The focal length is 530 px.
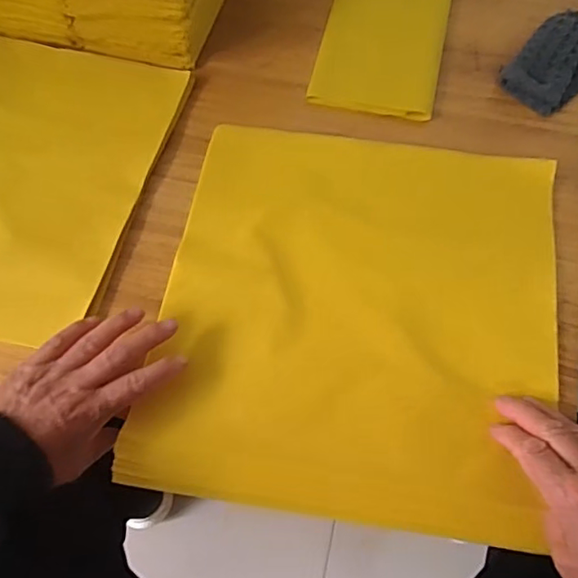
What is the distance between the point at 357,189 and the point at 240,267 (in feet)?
0.405

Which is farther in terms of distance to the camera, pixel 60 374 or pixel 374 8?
pixel 374 8

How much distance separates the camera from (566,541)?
1.044 ft

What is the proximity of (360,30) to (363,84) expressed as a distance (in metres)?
0.069

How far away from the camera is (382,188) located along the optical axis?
0.462m

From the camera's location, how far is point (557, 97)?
0.497 m

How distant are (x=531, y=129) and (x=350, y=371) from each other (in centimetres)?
29.7

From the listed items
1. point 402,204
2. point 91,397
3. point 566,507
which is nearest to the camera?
point 566,507

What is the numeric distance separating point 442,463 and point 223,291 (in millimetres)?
216

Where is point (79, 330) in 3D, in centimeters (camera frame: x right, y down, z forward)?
(-15.5, 3.1, 40.4)

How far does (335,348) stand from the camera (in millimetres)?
425

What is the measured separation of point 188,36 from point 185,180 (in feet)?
0.469

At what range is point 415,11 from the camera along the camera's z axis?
1.792ft

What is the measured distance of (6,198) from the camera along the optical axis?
0.481 m

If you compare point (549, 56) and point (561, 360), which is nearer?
point (561, 360)

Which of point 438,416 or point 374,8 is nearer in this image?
point 438,416

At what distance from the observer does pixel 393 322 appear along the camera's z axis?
428mm

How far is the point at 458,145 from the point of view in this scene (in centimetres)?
49.7

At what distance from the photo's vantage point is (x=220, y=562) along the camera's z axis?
2.564 ft

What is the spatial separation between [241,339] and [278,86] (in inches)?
10.48

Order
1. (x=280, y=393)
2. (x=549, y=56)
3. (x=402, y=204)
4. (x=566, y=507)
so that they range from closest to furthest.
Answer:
(x=566, y=507)
(x=280, y=393)
(x=402, y=204)
(x=549, y=56)

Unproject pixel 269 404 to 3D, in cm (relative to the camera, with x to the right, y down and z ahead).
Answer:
(-1.4, 8.9, 41.3)

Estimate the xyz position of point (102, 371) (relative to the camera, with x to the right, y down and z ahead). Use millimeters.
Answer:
(-131, 58, 383)
